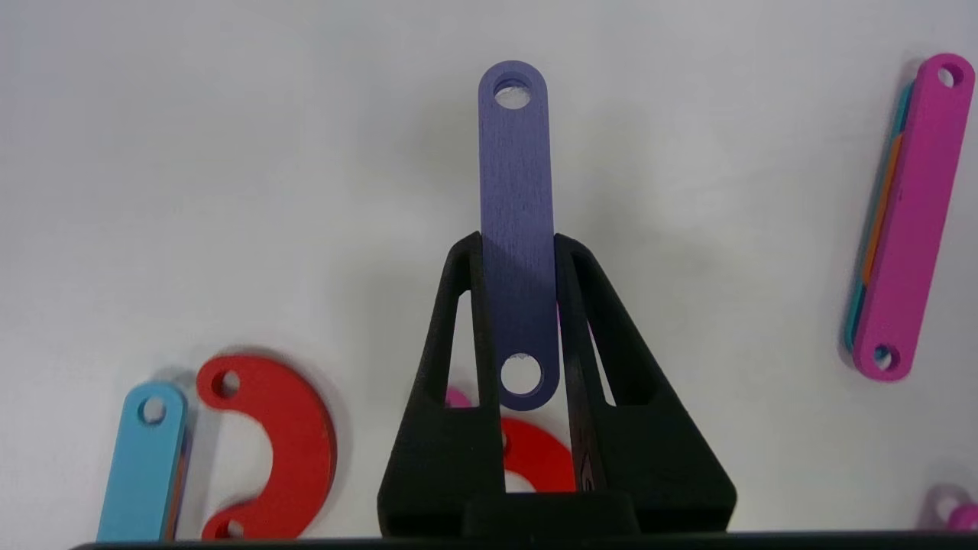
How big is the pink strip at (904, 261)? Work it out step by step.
Actual span ≈ 12.9 cm
Edge pixels: (877, 380), (952, 54)
Span in pixels = √((952 − 877)² + (380 − 54)²) = 335 px
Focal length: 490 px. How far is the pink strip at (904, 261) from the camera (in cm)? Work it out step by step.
Depth = focal length × actual span / span in pixels = 490 × 12.9 / 335 = 18.9 cm
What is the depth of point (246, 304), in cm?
18.0
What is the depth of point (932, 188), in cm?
18.4
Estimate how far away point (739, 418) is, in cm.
18.1
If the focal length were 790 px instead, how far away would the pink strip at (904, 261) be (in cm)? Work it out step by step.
Depth = focal length × actual span / span in pixels = 790 × 12.9 / 335 = 30.4 cm
